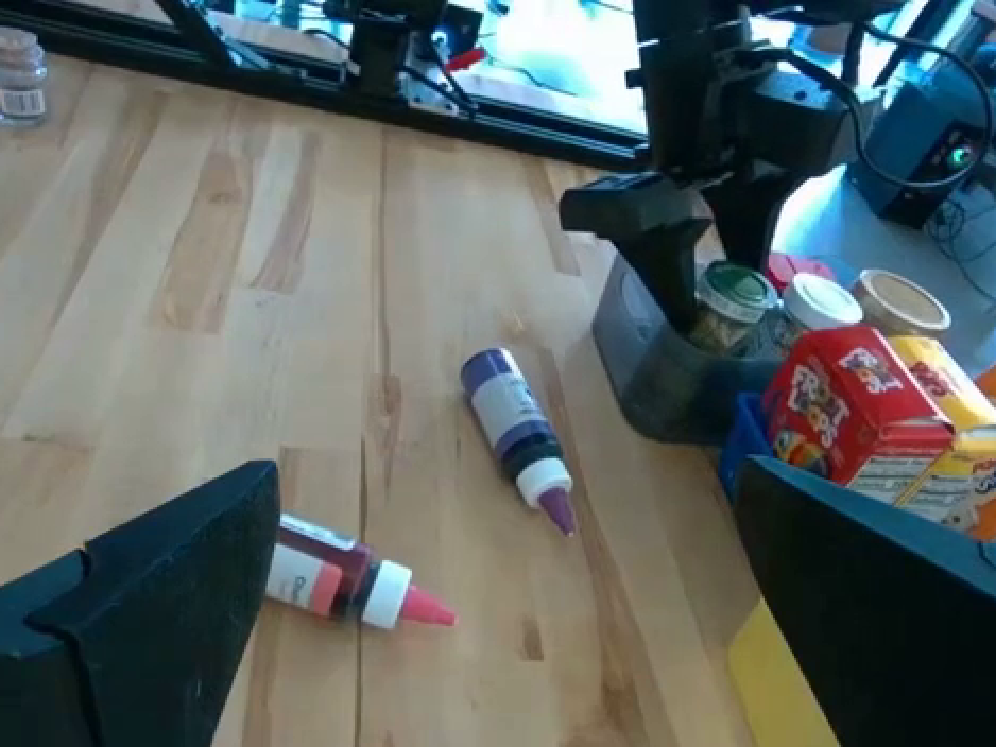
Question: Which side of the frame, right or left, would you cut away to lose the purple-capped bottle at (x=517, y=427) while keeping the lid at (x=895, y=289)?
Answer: Left

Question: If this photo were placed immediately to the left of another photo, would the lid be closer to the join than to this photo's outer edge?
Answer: Yes

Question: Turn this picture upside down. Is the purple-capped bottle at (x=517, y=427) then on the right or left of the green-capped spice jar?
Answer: Right

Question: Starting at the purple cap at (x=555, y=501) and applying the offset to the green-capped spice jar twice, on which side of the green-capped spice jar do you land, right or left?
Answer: Right

